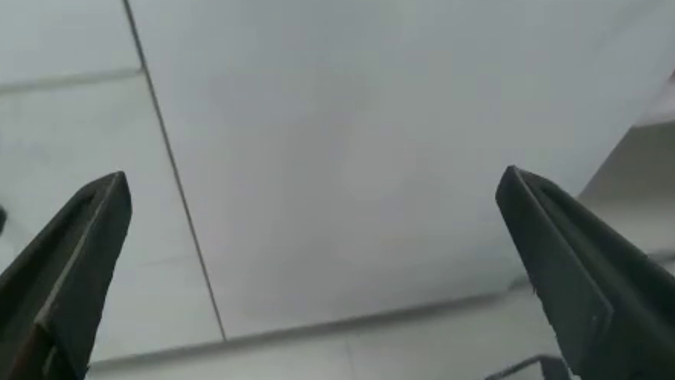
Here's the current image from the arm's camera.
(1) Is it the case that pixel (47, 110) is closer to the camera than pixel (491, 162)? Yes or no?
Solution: Yes.
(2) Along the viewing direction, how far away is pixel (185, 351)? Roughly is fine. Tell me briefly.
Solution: Approximately 706 mm.
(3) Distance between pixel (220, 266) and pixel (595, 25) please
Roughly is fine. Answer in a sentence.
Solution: That's roughly 349 mm.
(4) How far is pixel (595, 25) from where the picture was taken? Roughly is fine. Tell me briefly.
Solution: Estimated at 339 mm.
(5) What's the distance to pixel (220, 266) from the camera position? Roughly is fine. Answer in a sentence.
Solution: I'd estimate 467 mm.
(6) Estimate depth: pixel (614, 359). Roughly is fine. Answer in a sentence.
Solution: It's 90 mm away.
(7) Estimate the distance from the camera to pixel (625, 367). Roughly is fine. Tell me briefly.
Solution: Close to 87 mm.
